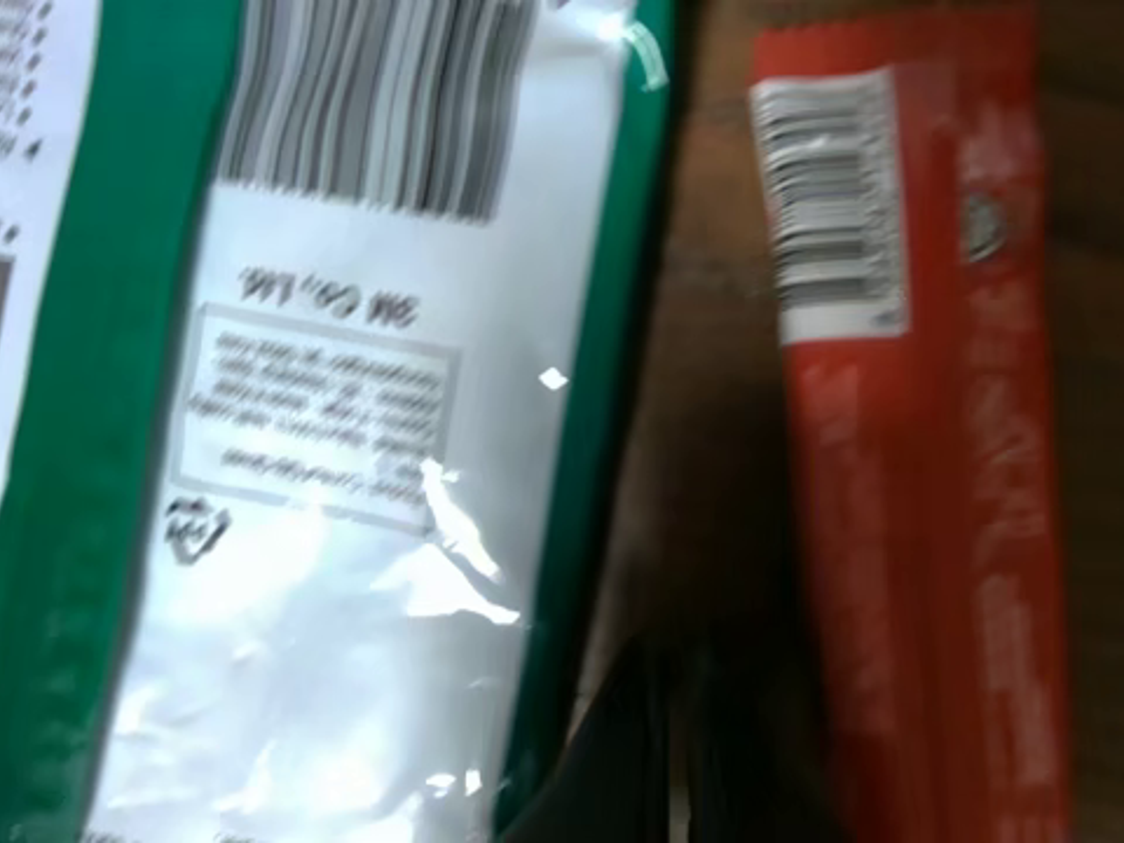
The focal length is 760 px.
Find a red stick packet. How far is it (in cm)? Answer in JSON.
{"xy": [895, 132], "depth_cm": 8.8}
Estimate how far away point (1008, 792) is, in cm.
8.3
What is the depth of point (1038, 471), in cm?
8.6
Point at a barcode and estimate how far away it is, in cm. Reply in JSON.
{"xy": [371, 120], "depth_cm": 9.1}
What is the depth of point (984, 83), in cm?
8.9
